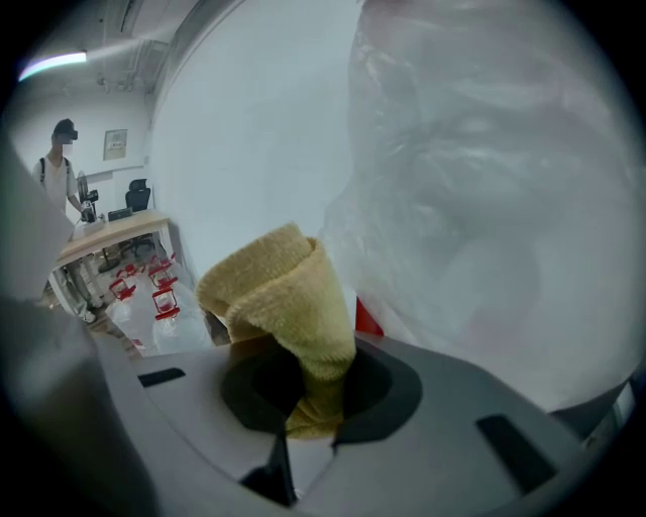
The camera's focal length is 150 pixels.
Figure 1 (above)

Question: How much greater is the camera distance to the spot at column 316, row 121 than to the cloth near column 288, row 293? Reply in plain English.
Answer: In this image, the spot at column 316, row 121 is behind the cloth near column 288, row 293 by roughly 0.164 meters.

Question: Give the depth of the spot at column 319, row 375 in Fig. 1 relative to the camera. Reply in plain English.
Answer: Relative to the camera, the spot at column 319, row 375 in Fig. 1 sits at a depth of 0.071 meters.

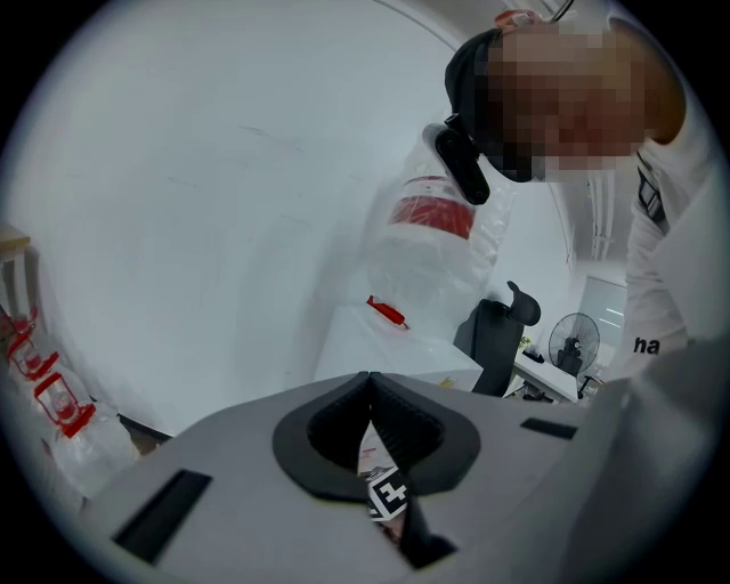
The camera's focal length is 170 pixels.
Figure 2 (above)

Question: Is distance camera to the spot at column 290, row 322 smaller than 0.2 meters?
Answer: No.

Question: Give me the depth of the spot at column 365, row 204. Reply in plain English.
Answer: Along the camera's viewing axis, the spot at column 365, row 204 is 0.399 meters out.

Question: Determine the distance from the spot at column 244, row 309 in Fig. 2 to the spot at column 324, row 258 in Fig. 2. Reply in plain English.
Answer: The spot at column 244, row 309 in Fig. 2 and the spot at column 324, row 258 in Fig. 2 are 0.229 meters apart.

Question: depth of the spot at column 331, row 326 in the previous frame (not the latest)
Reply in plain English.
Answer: The spot at column 331, row 326 in the previous frame (not the latest) sits 0.071 meters from the camera.

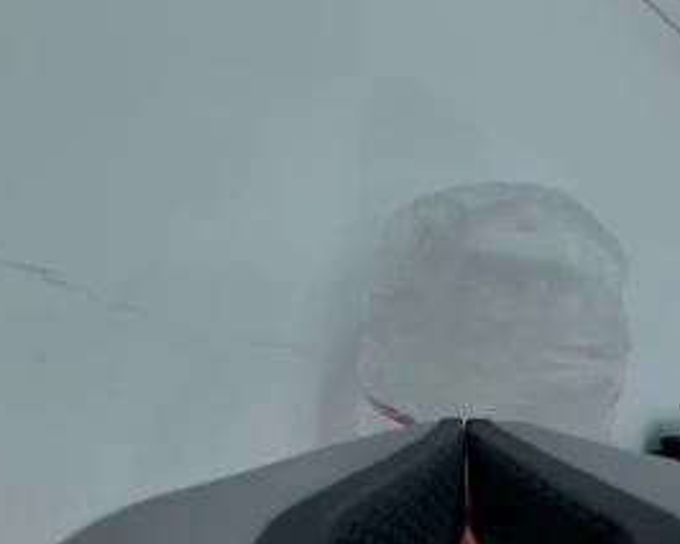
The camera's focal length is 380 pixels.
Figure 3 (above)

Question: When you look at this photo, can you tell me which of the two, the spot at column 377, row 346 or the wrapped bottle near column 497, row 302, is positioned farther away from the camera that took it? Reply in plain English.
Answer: For the spot at column 377, row 346 versus the wrapped bottle near column 497, row 302, the deeper object is the spot at column 377, row 346.

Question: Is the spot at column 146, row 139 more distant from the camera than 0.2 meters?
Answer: Yes.

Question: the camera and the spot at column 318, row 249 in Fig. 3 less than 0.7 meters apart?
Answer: Yes.

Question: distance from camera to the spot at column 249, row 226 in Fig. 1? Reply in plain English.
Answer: The depth of the spot at column 249, row 226 in Fig. 1 is 0.397 meters.

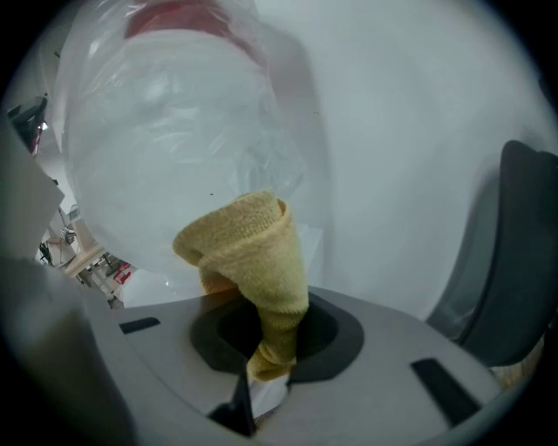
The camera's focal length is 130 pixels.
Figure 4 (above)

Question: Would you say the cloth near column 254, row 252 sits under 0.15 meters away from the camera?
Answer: Yes.

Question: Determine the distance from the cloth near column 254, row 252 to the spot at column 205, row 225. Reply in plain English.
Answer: The Euclidean distance from the cloth near column 254, row 252 to the spot at column 205, row 225 measures 0.029 meters.

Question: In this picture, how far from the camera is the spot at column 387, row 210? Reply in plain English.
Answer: Measured from the camera, the spot at column 387, row 210 is 0.178 meters away.

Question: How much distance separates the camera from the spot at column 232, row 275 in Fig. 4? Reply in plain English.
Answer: The spot at column 232, row 275 in Fig. 4 appears at a camera distance of 0.064 meters.

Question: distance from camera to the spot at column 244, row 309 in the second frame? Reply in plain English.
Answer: The range from the camera to the spot at column 244, row 309 in the second frame is 0.357 meters.

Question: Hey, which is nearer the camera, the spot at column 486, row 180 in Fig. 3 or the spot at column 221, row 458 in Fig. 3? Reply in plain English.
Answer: Of the spot at column 486, row 180 in Fig. 3 and the spot at column 221, row 458 in Fig. 3, the camera is closer to the spot at column 221, row 458 in Fig. 3.

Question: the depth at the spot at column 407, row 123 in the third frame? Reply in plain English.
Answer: By my estimate, the spot at column 407, row 123 in the third frame is 0.481 meters from the camera.

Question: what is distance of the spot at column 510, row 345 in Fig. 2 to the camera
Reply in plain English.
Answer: The camera sees the spot at column 510, row 345 in Fig. 2 at a depth of 0.721 meters.

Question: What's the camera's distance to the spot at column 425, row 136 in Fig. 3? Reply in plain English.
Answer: The z-distance from the camera to the spot at column 425, row 136 in Fig. 3 is 0.486 meters.

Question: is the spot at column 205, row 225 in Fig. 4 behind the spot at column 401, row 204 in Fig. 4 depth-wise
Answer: No.

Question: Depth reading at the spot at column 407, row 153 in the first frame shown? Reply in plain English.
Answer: The spot at column 407, row 153 in the first frame shown sits 0.184 meters from the camera.

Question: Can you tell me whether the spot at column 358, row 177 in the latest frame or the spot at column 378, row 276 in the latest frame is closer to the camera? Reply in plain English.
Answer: Of the spot at column 358, row 177 in the latest frame and the spot at column 378, row 276 in the latest frame, the lower depth value goes to the spot at column 358, row 177 in the latest frame.

